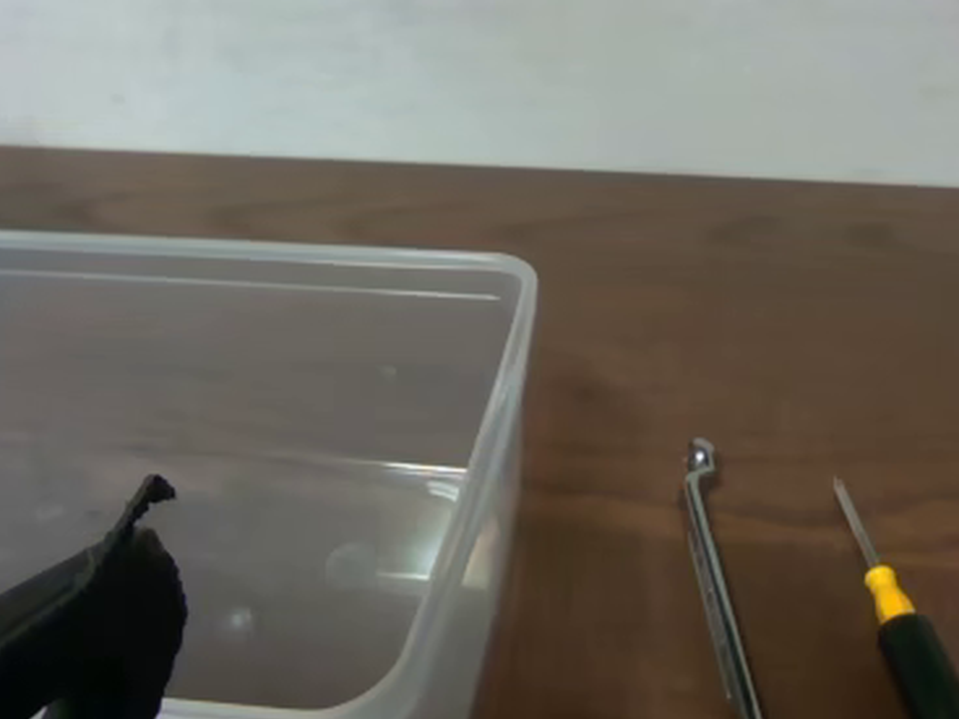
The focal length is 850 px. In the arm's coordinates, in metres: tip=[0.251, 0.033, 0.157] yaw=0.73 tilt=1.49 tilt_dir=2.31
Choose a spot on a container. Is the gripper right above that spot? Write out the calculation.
Container: at (285, 373)
Spot straight below the gripper: below the picture
Error right in the picture ≈ -0.125 m
Error up in the picture ≈ 0.217 m
Picture right, in the arm's axes = (cos(yaw), sin(yaw)) = (cos(0.73), sin(0.73)) = (0.745, 0.667)
Picture up, in the arm's axes = (-sin(yaw), cos(yaw)) = (-0.667, 0.745)
Move = error right × picture right + error up × picture up = -0.125 × (0.745, 0.667) + 0.217 × (-0.667, 0.745) = (-0.238, 0.078) m
Goal = tip + move = (0.251, 0.033) + (-0.238, 0.078) = (0.013, 0.111) m
Length of the move = √((-0.238)² + 0.078²) = 0.250 m
Lined up (within 0.02 m)? 0.250 ≥ 0.02, so no
